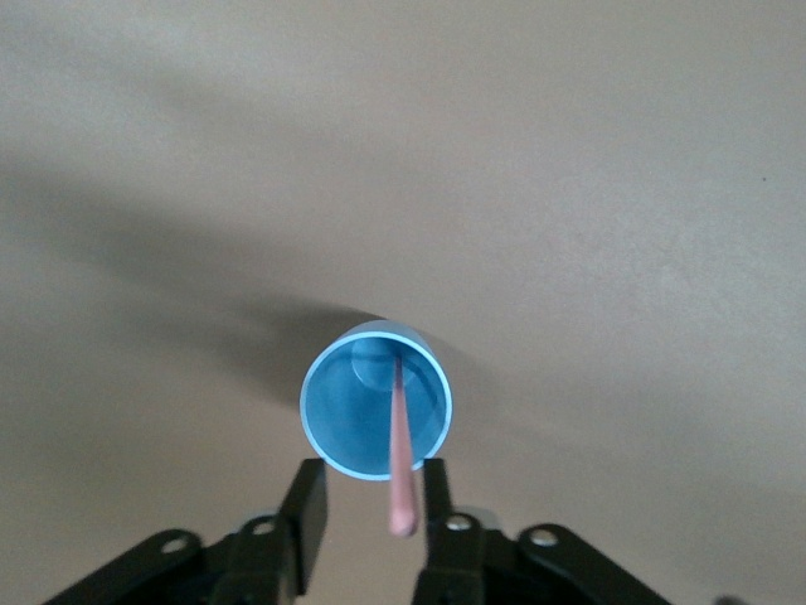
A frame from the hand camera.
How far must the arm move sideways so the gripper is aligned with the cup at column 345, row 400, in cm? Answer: Left 2.6 centimetres.
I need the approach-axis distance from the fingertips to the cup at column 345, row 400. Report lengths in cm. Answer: About 14.8 centimetres.
